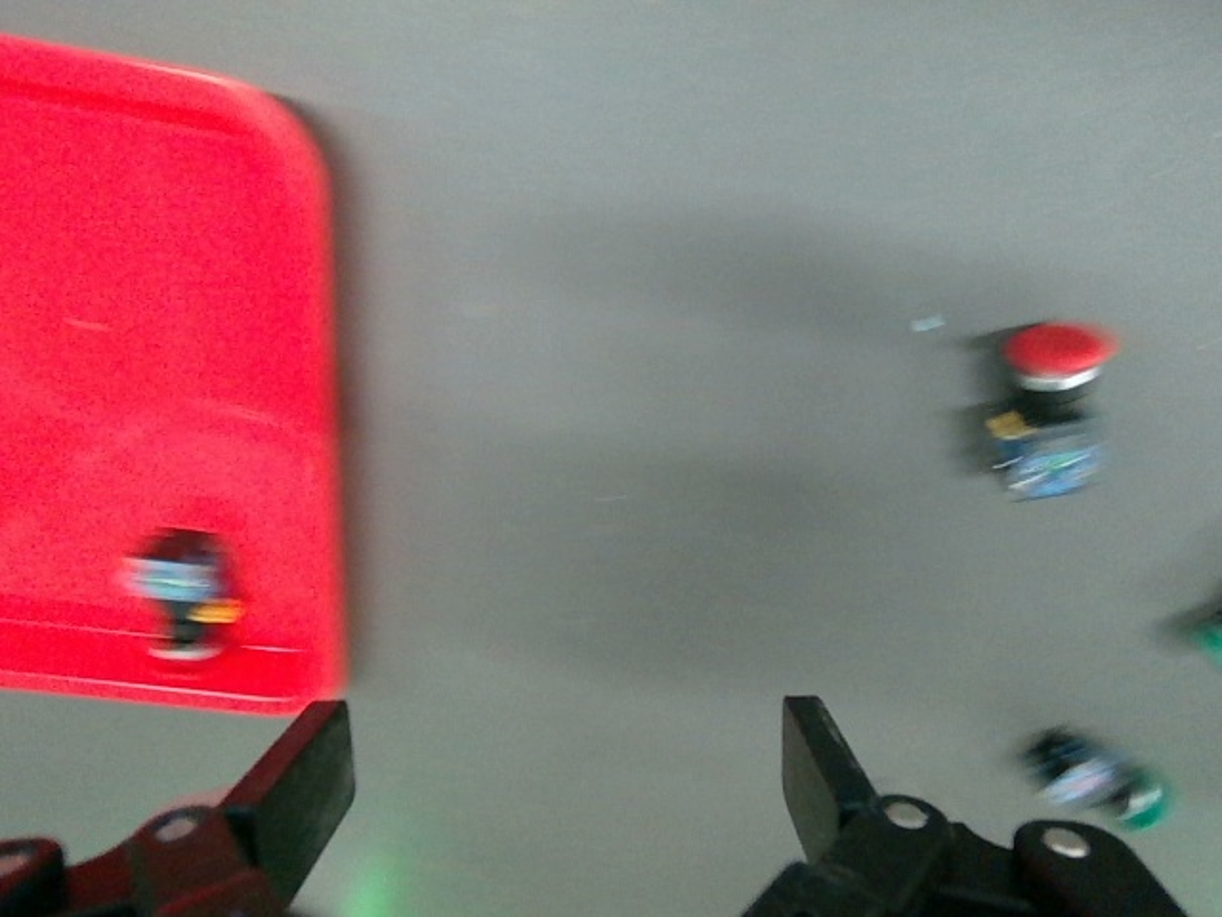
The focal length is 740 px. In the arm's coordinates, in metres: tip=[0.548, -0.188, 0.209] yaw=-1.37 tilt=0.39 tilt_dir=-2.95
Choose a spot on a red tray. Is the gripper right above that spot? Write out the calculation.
Red tray: pixel (230, 440)
Spot straight below the gripper: (595, 391)
Gap right in the picture ≈ -0.183 m
Gap up in the picture ≈ -0.022 m
Picture right, in the arm's axes = (cos(yaw), sin(yaw)) = (cos(-1.37), sin(-1.37)) = (0.199, -0.980)
Picture up, in the arm's axes = (-sin(yaw), cos(yaw)) = (0.980, 0.199)
Move = gap right × picture right + gap up × picture up = -0.183 × (0.199, -0.980) + (-0.022) × (0.980, 0.199) = (-0.058, 0.175) m
Target = tip + move = (0.548, -0.188) + (-0.058, 0.175) = (0.490, -0.013) m
Length of the move = √((-0.058)² + 0.175²) = 0.184 m
Lined up (within 0.02 m)? 0.184 ≥ 0.02, so no
